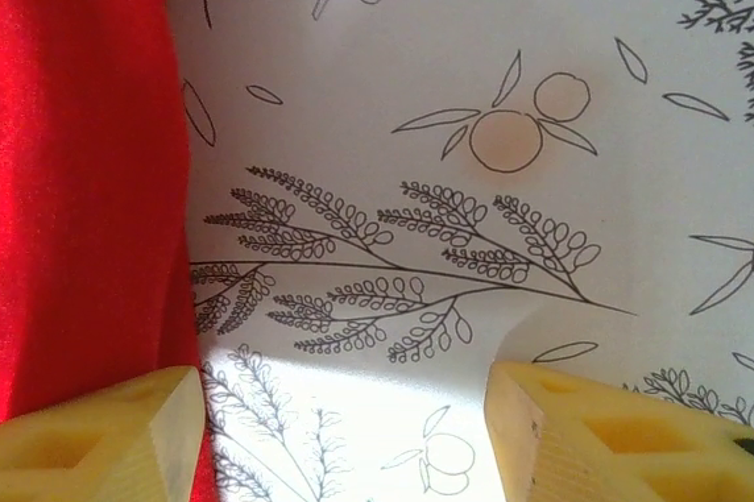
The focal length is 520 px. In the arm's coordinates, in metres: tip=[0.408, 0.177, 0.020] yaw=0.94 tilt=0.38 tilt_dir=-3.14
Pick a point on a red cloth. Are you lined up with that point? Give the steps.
Red cloth: pixel (53, 287)
Where the gripper would land: (353, 372)
Error right in the image ≈ -0.048 m
Error up in the image ≈ 0.020 m
Image right, in the arm's axes = (cos(yaw), sin(yaw)) = (cos(0.94), sin(0.94)) = (0.590, 0.808)
Image up, in the arm's axes = (-sin(yaw), cos(yaw)) = (-0.808, 0.590)
Move = error right · image right + error up · image up = -0.048 · (0.590, 0.808) + 0.020 · (-0.808, 0.590) = (-0.044, -0.027) m
Target = tip + move = (0.408, 0.177) + (-0.044, -0.027) = (0.364, 0.150) m
Length of the move = √((-0.044)² + (-0.027)²) = 0.052 m
Lined up (within 0.02 m)? 0.052 ≥ 0.02, so no
